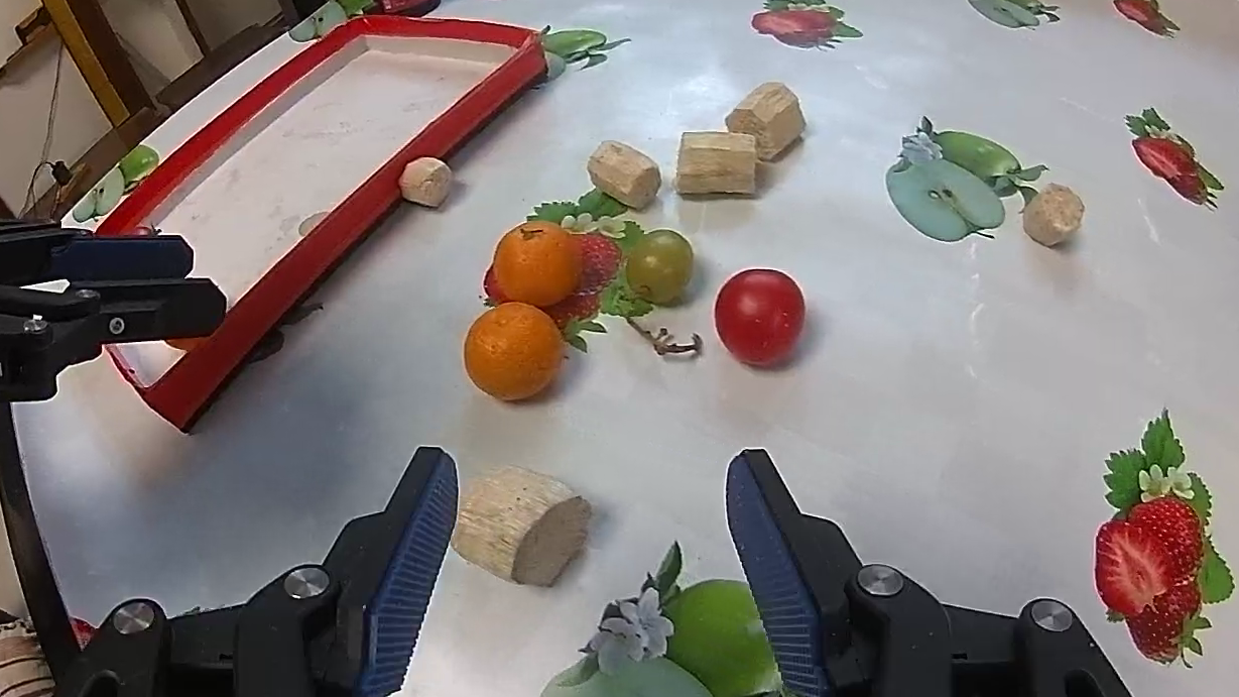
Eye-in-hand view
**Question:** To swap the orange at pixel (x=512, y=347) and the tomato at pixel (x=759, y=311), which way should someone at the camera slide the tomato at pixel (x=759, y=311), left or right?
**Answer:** left

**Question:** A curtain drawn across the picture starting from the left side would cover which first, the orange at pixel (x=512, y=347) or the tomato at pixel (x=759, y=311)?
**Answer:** the orange

